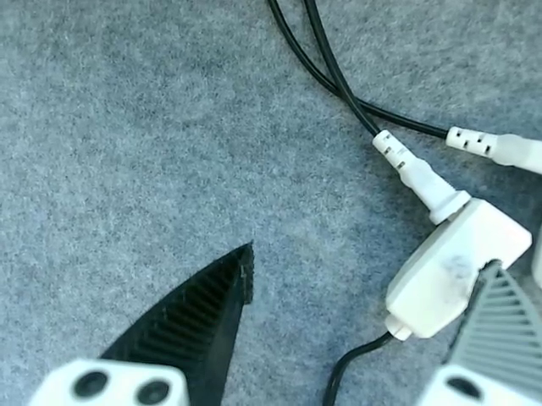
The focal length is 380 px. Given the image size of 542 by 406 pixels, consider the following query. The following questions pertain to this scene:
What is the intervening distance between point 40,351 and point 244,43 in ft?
0.68

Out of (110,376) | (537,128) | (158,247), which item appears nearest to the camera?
(110,376)

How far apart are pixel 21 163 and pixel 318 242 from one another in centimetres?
18.0

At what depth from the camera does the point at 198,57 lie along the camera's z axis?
19.4 cm

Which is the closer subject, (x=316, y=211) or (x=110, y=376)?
(x=110, y=376)

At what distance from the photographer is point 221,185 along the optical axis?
192 millimetres

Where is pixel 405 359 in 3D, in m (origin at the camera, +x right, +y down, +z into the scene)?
(0.060, 0.067, 0.168)

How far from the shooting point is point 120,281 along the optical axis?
209 millimetres

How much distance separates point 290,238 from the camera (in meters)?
0.18

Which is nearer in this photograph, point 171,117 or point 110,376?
point 110,376

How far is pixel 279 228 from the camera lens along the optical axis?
0.603ft

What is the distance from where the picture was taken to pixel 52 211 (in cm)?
22.1

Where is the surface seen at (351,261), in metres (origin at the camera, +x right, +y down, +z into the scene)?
(0.038, 0.025, 0.175)

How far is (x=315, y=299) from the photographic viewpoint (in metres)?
0.18

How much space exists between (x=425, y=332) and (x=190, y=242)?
4.56 inches

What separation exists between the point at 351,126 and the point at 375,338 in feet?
0.32

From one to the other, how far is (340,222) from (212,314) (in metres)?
0.09

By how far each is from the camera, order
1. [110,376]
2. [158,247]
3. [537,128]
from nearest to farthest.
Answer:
[110,376], [537,128], [158,247]

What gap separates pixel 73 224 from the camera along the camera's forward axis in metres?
0.22

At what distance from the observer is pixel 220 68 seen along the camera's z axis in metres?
0.19

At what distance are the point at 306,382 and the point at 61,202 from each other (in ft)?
0.54

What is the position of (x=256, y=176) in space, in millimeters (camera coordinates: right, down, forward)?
(-6, -15, 187)
